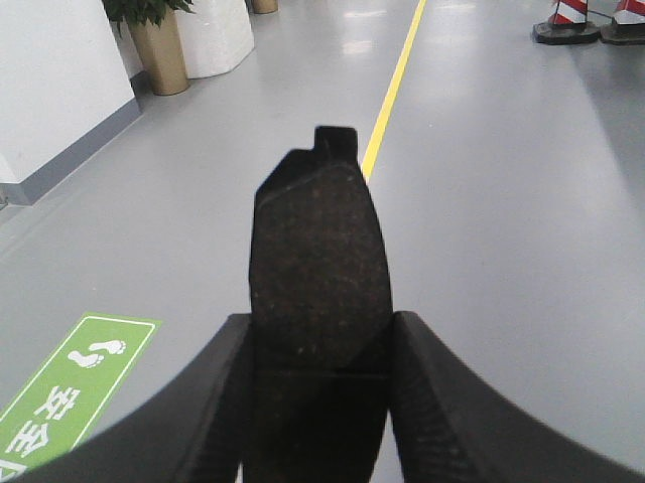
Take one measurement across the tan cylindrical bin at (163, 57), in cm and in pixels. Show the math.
True size ≈ 43.1 cm
Edge pixels: (152, 23), (176, 92)
Apparent size = √((176 − 152)² + (92 − 23)²) = 73 px
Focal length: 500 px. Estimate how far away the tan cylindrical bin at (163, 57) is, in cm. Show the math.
Distance = focal length × true size ÷ apparent size = 500 × 43.1 ÷ 73 = 295.2 cm
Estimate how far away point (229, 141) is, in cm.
258.3
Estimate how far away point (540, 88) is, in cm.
269.0
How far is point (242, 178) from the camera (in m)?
2.242
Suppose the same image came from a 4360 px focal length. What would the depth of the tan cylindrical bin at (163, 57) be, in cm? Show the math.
Distance = focal length × true size ÷ apparent size = 4360 × 43.1 ÷ 73 = 2574.2 cm
